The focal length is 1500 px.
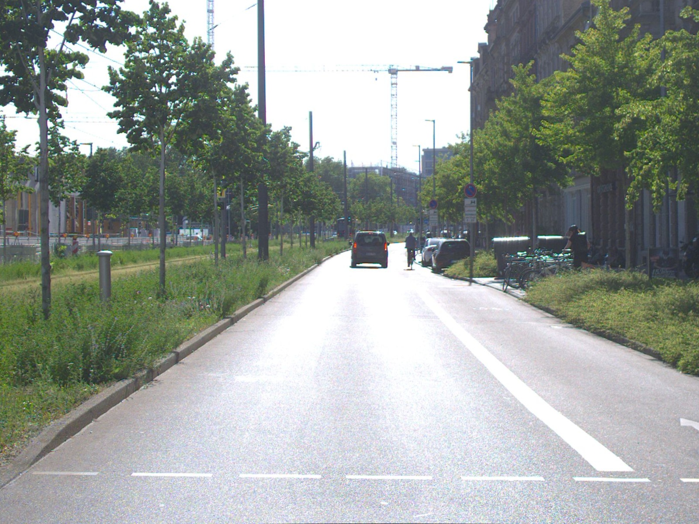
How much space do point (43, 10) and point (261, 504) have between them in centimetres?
941

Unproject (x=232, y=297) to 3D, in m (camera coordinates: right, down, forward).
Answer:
(-2.04, 0.62, 26.08)

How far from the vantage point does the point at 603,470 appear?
1011 centimetres

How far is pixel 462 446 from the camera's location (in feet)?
36.5

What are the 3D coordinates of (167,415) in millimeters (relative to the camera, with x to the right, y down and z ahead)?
(-1542, 1293, 12756)

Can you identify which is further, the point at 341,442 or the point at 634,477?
the point at 341,442

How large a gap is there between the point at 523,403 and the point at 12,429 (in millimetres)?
5433

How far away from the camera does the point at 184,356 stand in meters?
17.5

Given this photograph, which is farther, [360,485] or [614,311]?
[614,311]

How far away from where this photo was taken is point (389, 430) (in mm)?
11986

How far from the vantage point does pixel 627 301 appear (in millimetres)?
26402

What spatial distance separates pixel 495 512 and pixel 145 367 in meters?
7.18

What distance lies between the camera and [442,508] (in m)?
8.62

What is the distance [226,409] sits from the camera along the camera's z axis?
13.4 meters

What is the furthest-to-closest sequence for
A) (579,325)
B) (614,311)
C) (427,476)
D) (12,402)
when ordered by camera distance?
(579,325) → (614,311) → (12,402) → (427,476)

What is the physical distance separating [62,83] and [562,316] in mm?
15943

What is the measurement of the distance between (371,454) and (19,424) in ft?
8.85

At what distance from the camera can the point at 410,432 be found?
1194 cm

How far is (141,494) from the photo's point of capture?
891 centimetres

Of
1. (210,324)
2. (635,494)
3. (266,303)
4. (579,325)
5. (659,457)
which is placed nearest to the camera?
(635,494)

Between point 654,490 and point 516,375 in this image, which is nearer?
point 654,490

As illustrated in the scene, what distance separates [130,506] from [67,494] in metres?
0.50

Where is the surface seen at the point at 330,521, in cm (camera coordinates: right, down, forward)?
(-10, 142, 826)
